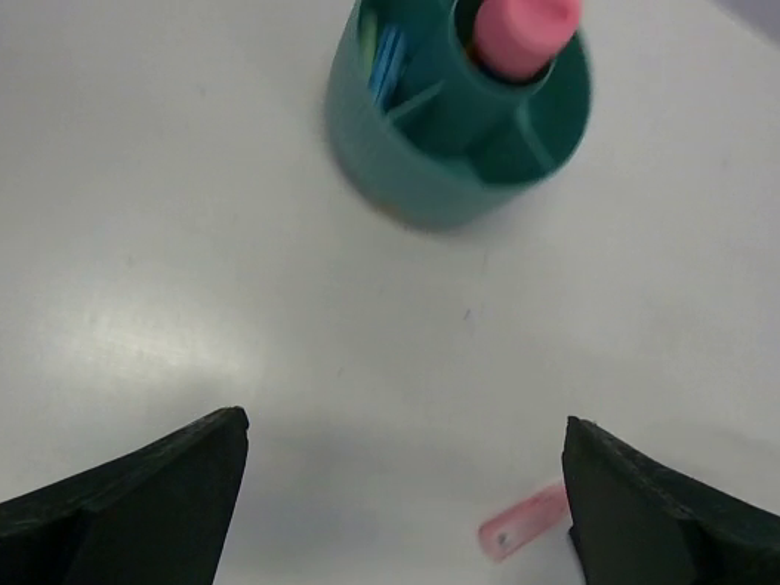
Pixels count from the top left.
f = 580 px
the light-blue stick at (385, 67) sideways distance from gripper: left 20 mm
remaining stroke from the gripper tips to the light-blue stick at (385, 67): 268 mm
